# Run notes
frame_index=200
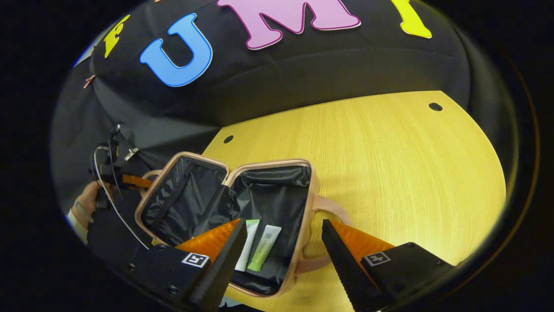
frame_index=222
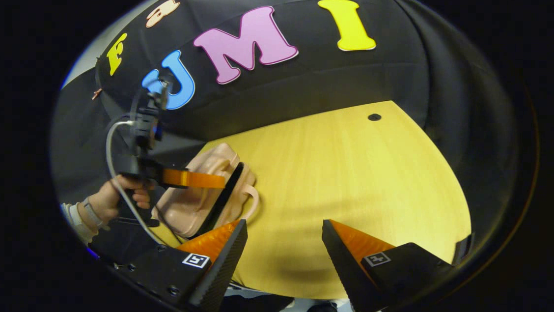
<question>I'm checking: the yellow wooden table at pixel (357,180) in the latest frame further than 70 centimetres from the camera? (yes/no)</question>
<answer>No.</answer>
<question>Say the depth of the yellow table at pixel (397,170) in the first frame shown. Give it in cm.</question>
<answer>Approximately 26.3 centimetres.</answer>
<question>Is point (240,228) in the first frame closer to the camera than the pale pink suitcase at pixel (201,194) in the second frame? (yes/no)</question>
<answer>Yes.</answer>
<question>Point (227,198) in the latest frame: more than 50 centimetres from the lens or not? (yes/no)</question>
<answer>No.</answer>
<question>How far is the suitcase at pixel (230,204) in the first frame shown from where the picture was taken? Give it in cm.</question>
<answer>Approximately 36.9 centimetres.</answer>
